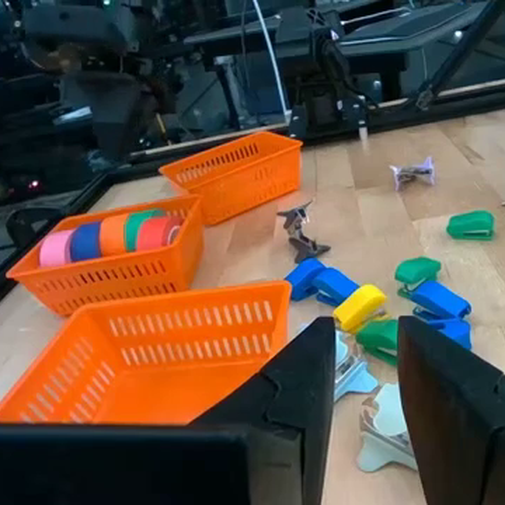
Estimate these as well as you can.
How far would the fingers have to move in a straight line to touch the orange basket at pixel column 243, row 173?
around 44.6 cm
